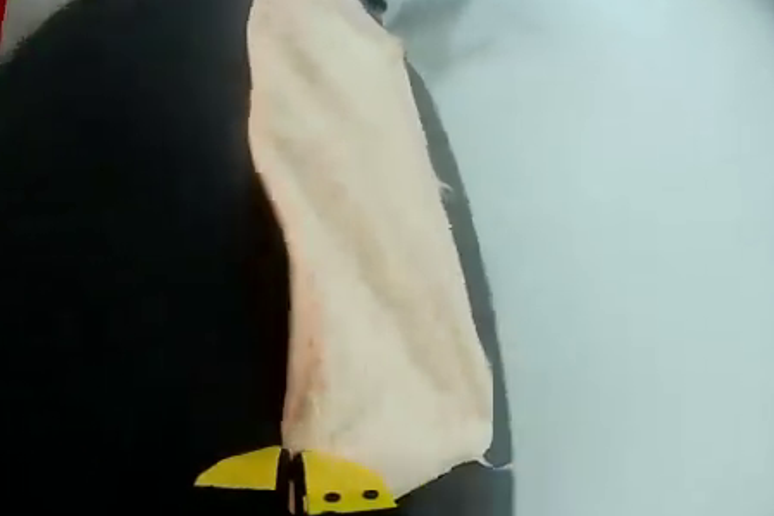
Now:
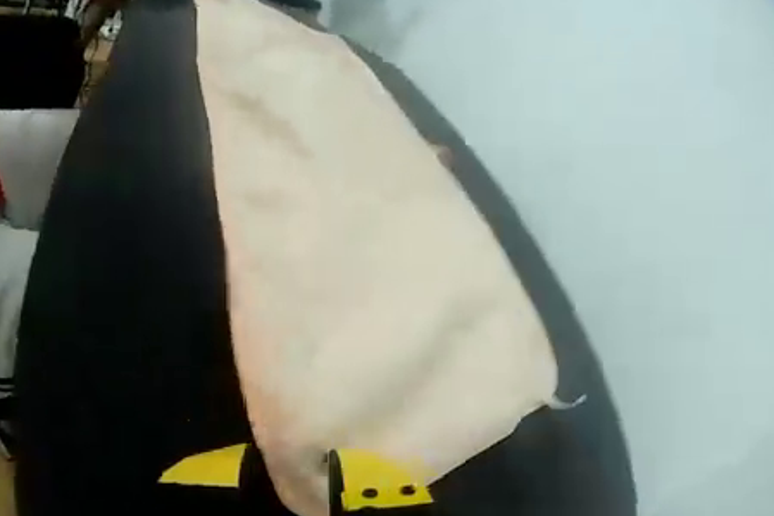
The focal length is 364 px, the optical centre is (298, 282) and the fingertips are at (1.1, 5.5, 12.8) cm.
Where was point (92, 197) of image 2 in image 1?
[98, 66]
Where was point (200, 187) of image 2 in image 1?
[227, 99]
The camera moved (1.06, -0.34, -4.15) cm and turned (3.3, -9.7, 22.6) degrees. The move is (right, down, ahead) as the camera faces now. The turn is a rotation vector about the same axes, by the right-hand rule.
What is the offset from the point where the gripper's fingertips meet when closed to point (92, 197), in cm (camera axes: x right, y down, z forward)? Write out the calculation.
Match in image 1: (98, 66)
Lens distortion: too large to triangulate
Depth ≈ 14.9 cm
Right of the camera ≈ -9.7 cm
Down from the camera ≈ -4.0 cm
From the fingertips = (right, down, depth) - fingertips = (-9.7, -4.0, 14.9) - (1.1, 5.5, 12.8) = (-10.8, -9.5, 2.1) cm
Between the fingers? no
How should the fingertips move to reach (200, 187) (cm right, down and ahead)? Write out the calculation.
Match in image 1: (227, 99)
Lens distortion: too large to triangulate
Depth ≈ 18.7 cm
Right of the camera ≈ -5.3 cm
Down from the camera ≈ -5.1 cm
From the fingertips = (right, down, depth) - fingertips = (-5.3, -5.1, 18.7) - (1.1, 5.5, 12.8) = (-6.4, -10.6, 5.9) cm
Between the fingers? no
